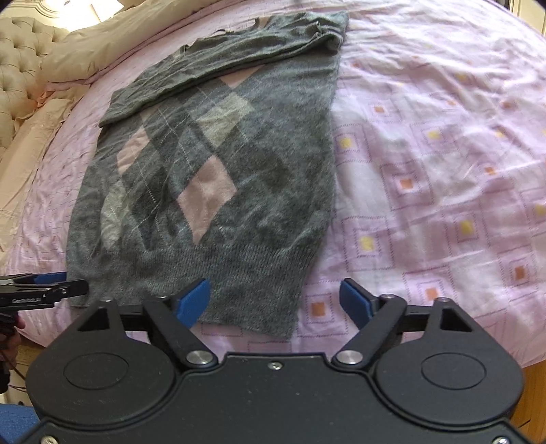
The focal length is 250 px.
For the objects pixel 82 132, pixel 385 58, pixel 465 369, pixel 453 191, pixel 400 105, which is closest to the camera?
pixel 465 369

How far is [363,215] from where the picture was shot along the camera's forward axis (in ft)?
0.586

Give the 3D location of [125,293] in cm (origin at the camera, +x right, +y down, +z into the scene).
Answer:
(-15.2, 6.8, 21.6)

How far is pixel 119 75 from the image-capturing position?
0.550 meters

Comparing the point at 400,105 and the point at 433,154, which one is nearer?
the point at 433,154

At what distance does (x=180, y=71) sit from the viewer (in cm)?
34.1

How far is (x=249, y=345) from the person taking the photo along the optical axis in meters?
0.169

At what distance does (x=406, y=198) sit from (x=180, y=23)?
0.843 m

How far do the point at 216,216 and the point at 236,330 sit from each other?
3.73 inches

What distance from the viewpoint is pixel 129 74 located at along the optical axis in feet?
1.663

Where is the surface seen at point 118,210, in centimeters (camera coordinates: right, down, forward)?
(-18.2, -1.8, 25.3)

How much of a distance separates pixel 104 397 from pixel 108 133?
0.453 m

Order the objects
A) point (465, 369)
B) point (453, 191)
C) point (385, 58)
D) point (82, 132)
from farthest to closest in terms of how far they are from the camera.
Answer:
point (82, 132) → point (385, 58) → point (453, 191) → point (465, 369)

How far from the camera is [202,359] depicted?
5.6 cm

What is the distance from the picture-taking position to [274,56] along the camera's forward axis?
11.16 inches

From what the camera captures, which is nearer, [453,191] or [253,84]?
[453,191]

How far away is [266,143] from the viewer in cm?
22.3

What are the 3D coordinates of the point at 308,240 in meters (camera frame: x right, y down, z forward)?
(0.022, 0.011, 0.178)

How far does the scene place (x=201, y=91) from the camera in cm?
30.1

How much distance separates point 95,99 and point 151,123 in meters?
0.465

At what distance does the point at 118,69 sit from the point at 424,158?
898mm

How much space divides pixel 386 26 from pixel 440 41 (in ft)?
0.289

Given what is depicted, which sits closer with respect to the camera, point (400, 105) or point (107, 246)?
point (400, 105)
